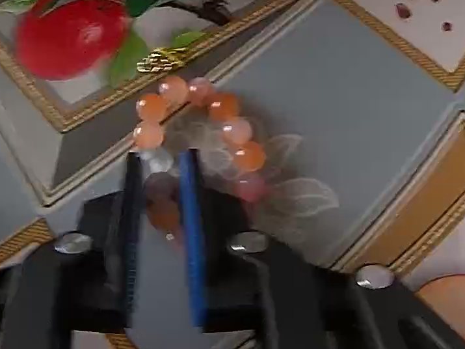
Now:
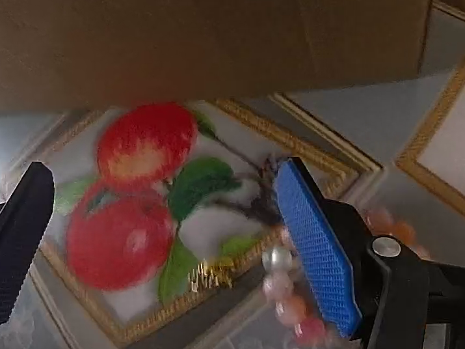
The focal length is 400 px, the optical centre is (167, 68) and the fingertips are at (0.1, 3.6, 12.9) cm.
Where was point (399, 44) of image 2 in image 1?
out of view
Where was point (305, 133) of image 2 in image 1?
out of view
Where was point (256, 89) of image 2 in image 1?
out of view
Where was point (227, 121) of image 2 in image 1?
out of view
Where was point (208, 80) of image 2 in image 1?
out of view
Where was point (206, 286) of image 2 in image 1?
[157, 69]
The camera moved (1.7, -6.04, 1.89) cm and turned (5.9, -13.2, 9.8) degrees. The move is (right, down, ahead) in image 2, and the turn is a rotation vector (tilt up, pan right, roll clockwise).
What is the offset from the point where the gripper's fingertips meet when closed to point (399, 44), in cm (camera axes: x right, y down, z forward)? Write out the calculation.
Same point in image 1: out of view, so can't triangulate
Depth by eye ≈ 11.2 cm
Right of the camera ≈ 7.4 cm
Down from the camera ≈ -0.8 cm
From the fingertips = (right, down, depth) - fingertips = (7.4, -0.8, 11.2) - (0.1, 3.6, 12.9) = (7.3, -4.4, -1.7) cm
Between the fingers? no
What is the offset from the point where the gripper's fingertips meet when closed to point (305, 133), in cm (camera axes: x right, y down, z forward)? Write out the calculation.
Same point in image 1: out of view, so can't triangulate
Depth by eye ≈ 13.7 cm
Right of the camera ≈ 5.0 cm
Down from the camera ≈ 2.4 cm
From the fingertips = (right, down, depth) - fingertips = (5.0, 2.4, 13.7) - (0.1, 3.6, 12.9) = (4.9, -1.2, 0.8) cm
Between the fingers? maybe
